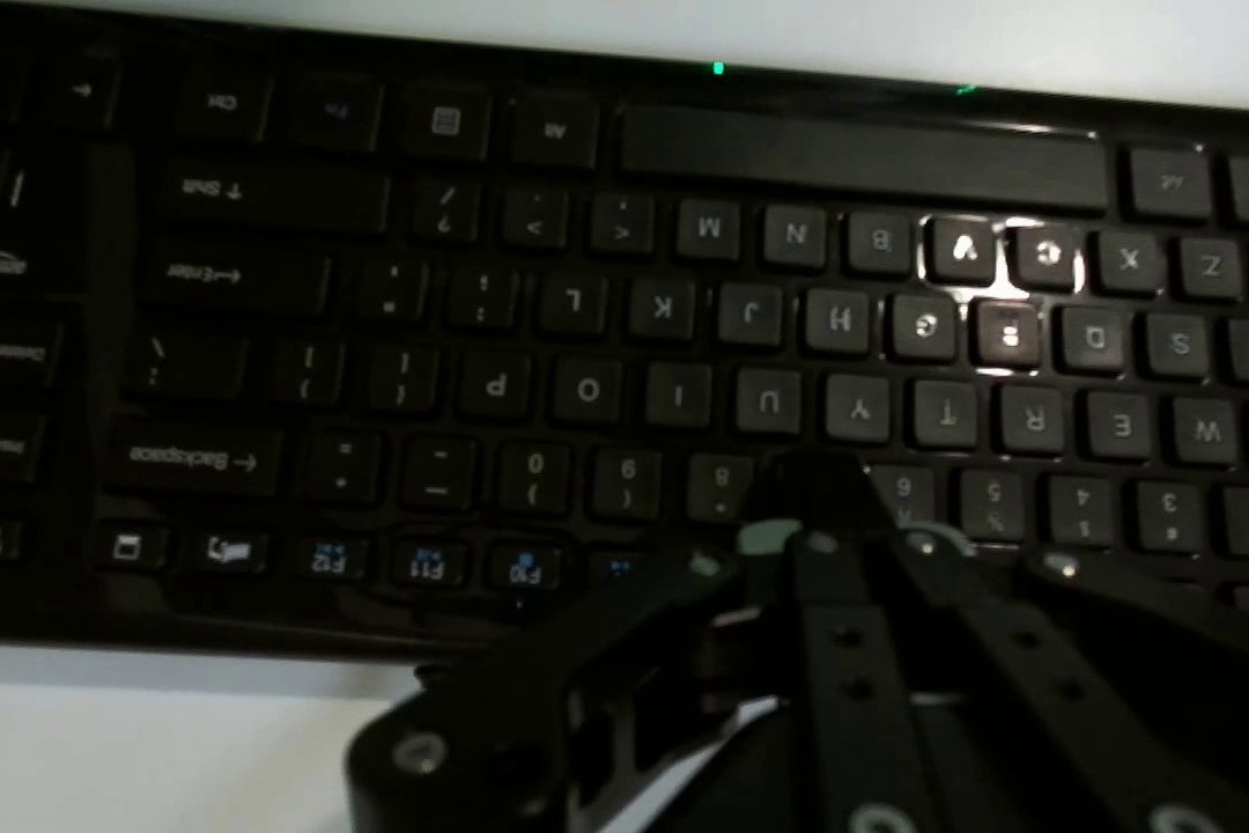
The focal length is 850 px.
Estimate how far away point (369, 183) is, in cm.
18.2
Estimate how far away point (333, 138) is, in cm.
18.5
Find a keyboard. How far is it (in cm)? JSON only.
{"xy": [396, 314], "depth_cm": 17.7}
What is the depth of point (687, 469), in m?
0.17
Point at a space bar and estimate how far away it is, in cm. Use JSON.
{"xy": [982, 166], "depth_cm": 19.2}
